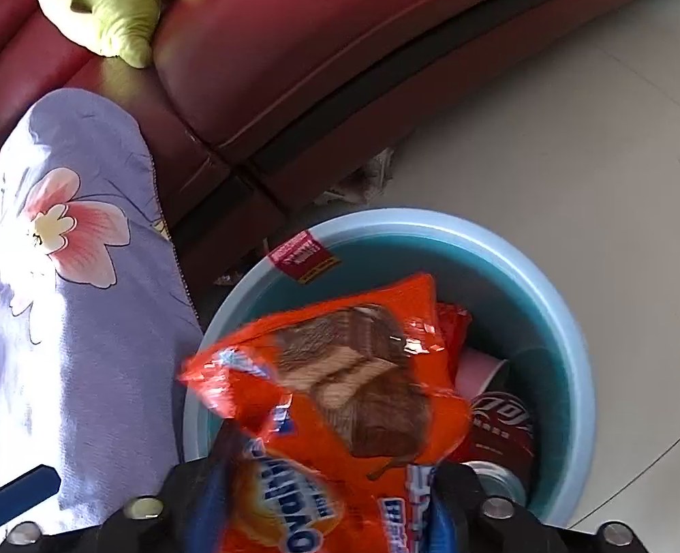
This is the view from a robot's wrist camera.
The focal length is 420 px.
**Question:** Tell me the distance from the viewpoint to pixel (89,315). Say it as you would aloud.
**Answer:** Nine inches

**Question:** How far are pixel (568,127) and pixel (219,172) from each other? Say it as you would aloud.
**Answer:** Twenty-four inches

**Question:** Estimate the distance from the camera to pixel (52,132). Say it as you would aloud.
**Answer:** Fourteen inches

